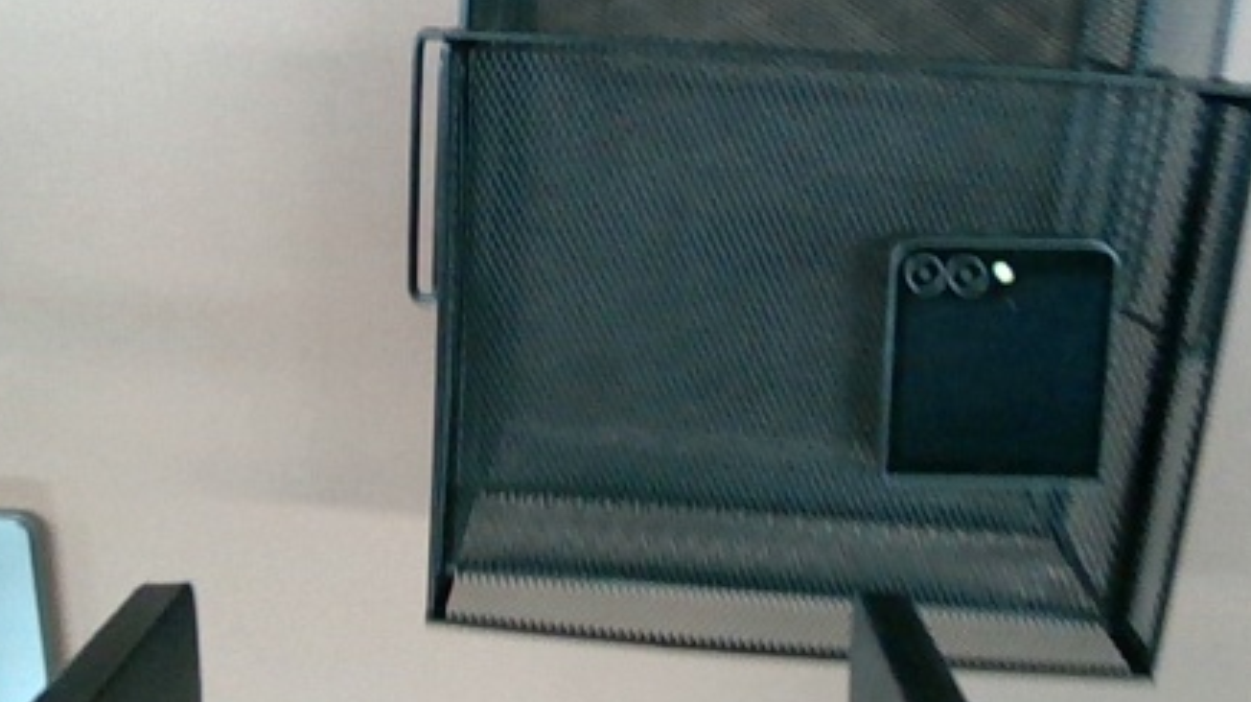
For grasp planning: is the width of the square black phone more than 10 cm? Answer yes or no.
No
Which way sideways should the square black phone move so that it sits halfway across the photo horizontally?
Left
